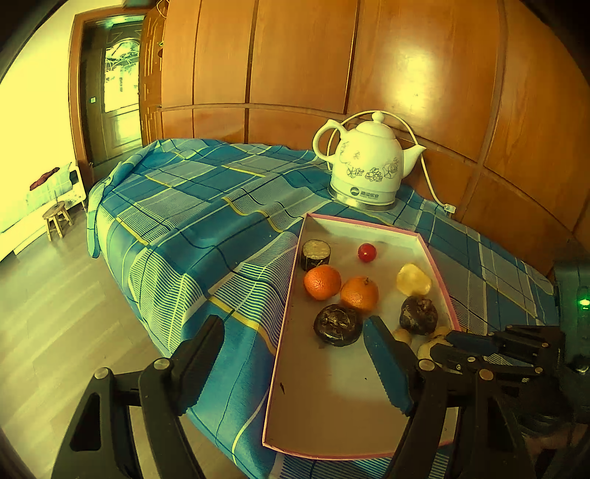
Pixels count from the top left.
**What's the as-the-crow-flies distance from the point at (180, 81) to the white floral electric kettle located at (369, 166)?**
Around 1097 mm

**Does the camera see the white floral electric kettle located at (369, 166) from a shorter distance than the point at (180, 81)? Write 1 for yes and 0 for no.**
1

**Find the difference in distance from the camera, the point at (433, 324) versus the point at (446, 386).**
Around 147 mm

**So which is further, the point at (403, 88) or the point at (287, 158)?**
The point at (287, 158)

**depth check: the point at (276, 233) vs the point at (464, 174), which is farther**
The point at (464, 174)

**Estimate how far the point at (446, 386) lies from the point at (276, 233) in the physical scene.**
Around 309 mm

